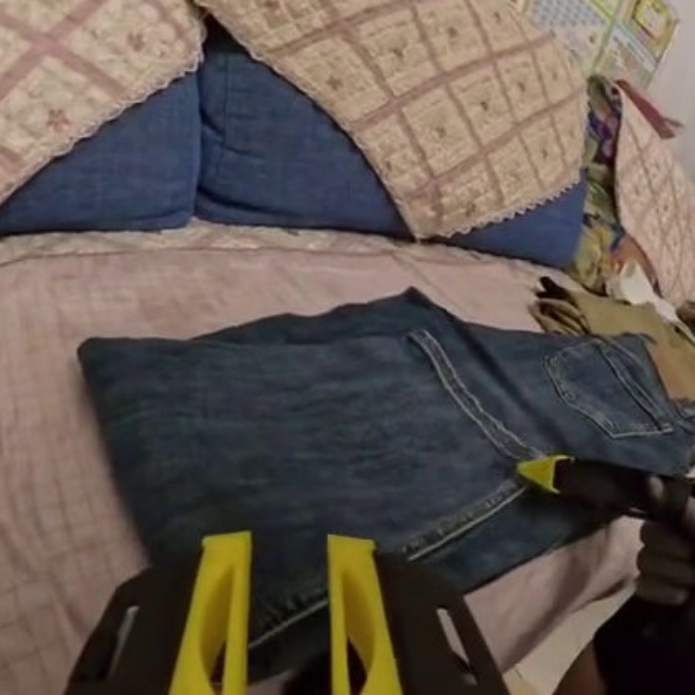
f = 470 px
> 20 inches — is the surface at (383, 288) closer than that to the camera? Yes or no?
no
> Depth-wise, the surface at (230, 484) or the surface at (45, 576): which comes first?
the surface at (45, 576)
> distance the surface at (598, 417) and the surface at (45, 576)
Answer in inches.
27.5 inches
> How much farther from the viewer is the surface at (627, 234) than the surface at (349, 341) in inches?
40.1 inches
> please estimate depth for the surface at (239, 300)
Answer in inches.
24.5 inches
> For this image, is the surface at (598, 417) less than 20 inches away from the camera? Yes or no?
no
